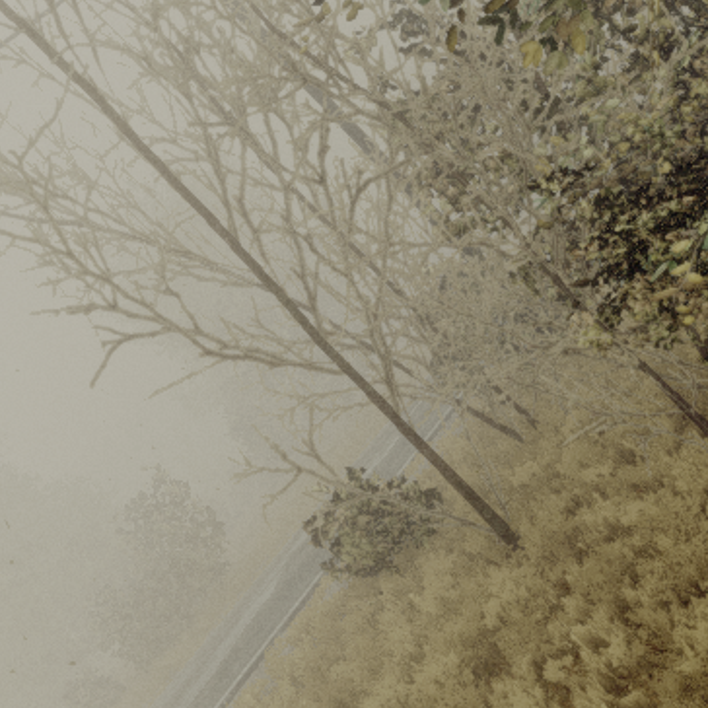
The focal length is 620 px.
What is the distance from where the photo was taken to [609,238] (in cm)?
530

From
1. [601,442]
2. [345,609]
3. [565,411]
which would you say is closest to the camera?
[601,442]

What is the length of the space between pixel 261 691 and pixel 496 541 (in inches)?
267

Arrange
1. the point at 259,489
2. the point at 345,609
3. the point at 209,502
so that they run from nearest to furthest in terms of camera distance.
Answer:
the point at 345,609
the point at 209,502
the point at 259,489

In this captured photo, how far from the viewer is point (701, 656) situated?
162 inches

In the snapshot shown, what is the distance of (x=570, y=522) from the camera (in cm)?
703

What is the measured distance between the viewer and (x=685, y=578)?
5290mm

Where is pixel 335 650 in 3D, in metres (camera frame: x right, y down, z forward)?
(-0.33, 5.04, 10.19)

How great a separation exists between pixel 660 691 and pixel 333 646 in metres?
6.77

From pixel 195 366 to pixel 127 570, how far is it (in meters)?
14.8

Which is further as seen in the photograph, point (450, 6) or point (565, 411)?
point (565, 411)

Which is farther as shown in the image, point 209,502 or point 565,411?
point 209,502

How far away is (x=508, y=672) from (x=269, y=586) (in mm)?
12260

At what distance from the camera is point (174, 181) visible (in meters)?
7.59

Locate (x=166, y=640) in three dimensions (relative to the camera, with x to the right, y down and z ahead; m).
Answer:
(-7.72, 11.80, 24.55)

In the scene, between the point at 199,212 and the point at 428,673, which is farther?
the point at 199,212

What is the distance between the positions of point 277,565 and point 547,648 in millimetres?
14551

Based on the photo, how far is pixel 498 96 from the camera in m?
5.77

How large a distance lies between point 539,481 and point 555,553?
1938 mm

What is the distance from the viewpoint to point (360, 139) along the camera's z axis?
12173 mm

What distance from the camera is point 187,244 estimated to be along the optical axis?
1337 inches
